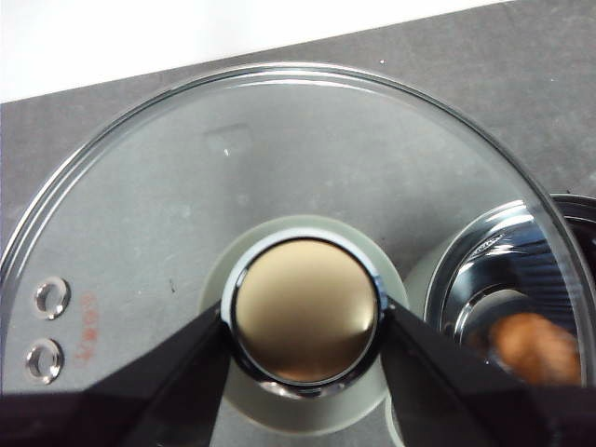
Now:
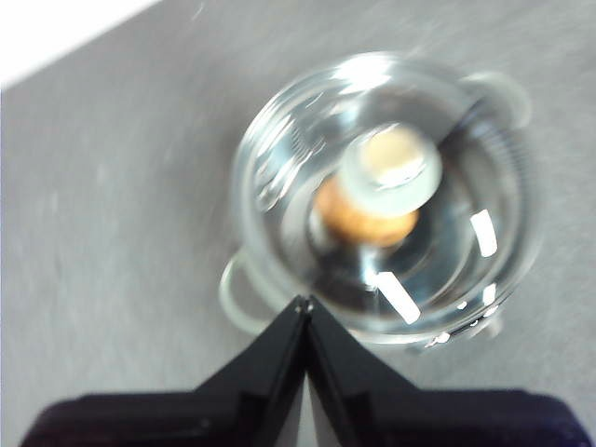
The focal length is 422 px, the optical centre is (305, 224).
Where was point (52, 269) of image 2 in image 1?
[165, 286]
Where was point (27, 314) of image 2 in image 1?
[127, 325]
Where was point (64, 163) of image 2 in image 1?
[204, 182]
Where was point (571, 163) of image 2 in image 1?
out of view
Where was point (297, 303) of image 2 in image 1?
on the gripper
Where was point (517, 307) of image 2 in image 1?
out of view
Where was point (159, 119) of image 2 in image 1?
[308, 168]
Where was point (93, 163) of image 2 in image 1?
[233, 191]
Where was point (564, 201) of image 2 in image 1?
out of view
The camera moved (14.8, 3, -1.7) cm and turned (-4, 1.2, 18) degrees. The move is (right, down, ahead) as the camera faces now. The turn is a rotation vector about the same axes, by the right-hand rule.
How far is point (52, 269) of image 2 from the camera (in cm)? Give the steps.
Match in image 1: (165, 286)
Lens distortion: small
Without the rotation = (165, 286) rotated by (4, -1.2, -18) degrees = (178, 298)
Parallax in x = 178 − 52 = 126 px
Pixels from centre = 178 − 305 = -127 px
Depth = (focal length × move right − pixels from centre × move ahead) ÷ parallax = (422 × 14.8 − (-127) × (-1.7)) ÷ 126 = (6245.6 − 215.9) ÷ 126 = 6029.7 ÷ 126 = 47.9 cm
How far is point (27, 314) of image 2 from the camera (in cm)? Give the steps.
Match in image 1: (127, 325)
Lens distortion: small
Without the rotation = (127, 325) rotated by (4, -1.2, -18) degrees = (155, 346)
Parallax in x = 155 − 27 = 128 px
Pixels from centre = 155 − 305 = -150 px
Depth = (focal length × move right − pixels from centre × move ahead) ÷ parallax = (422 × 14.8 − (-150) × (-1.7)) ÷ 128 = (6245.6 − 255) ÷ 128 = 5990.6 ÷ 128 = 46.8 cm
